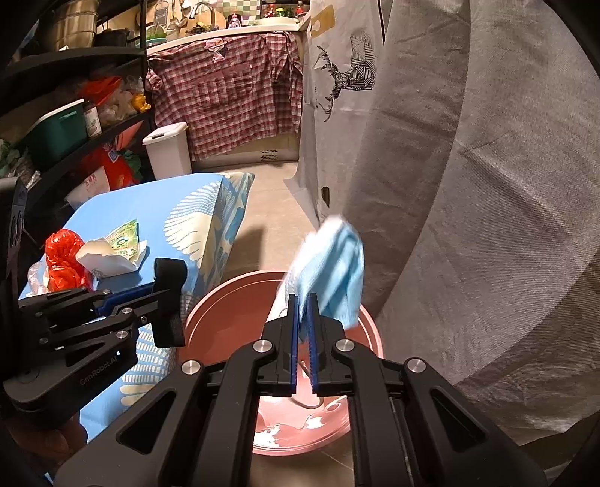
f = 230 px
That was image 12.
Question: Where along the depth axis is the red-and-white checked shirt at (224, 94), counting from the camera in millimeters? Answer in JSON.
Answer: {"value_mm": 940}

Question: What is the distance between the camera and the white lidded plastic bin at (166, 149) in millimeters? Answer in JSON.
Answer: {"value_mm": 888}

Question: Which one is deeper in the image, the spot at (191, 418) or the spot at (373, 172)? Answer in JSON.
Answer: {"value": "spot at (373, 172)"}

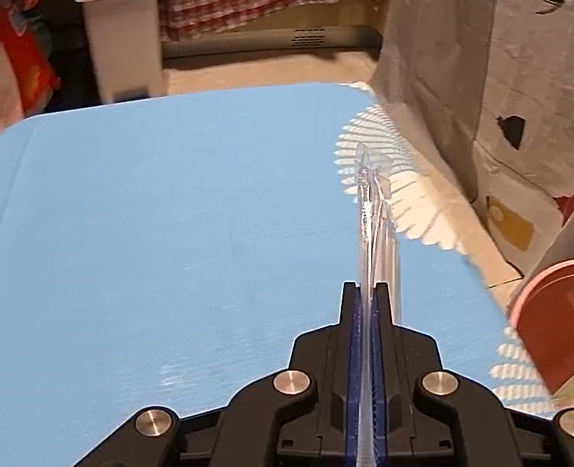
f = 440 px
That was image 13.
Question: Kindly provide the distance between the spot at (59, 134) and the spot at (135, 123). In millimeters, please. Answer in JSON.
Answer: {"value_mm": 93}

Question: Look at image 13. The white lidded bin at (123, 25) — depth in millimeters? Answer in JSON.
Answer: {"value_mm": 871}

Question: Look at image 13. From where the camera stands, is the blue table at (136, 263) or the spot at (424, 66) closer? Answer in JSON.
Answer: {"value": "blue table at (136, 263)"}

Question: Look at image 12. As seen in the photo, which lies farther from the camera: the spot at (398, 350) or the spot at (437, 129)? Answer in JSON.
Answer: {"value": "spot at (398, 350)"}

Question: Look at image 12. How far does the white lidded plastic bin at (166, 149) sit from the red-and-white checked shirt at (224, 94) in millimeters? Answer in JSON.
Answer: {"value_mm": 405}

